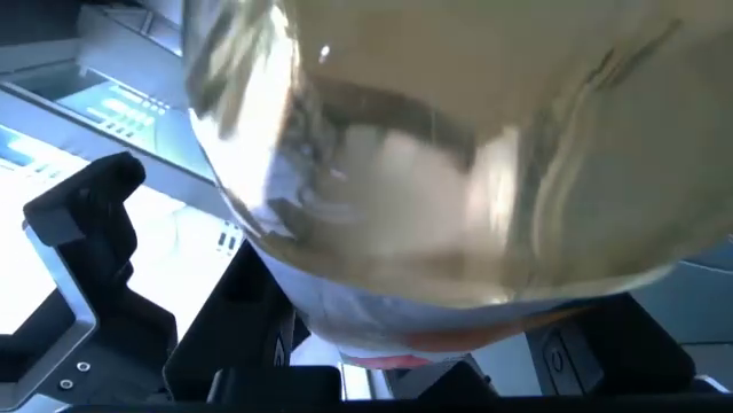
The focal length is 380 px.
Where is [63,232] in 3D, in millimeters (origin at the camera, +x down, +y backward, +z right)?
(16, -216, -176)

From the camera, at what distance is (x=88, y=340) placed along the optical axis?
9.94 inches

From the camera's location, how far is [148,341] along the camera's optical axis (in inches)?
10.70

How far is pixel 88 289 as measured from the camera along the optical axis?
24.4 cm

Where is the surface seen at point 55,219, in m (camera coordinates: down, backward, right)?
(0.008, -0.211, -0.177)

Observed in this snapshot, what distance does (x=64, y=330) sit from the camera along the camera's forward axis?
0.256m

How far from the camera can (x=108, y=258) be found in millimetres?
254

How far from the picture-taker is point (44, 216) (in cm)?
20.8

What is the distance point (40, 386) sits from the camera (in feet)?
0.817

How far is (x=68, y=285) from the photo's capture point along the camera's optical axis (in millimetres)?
235

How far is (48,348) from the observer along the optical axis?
0.256 meters
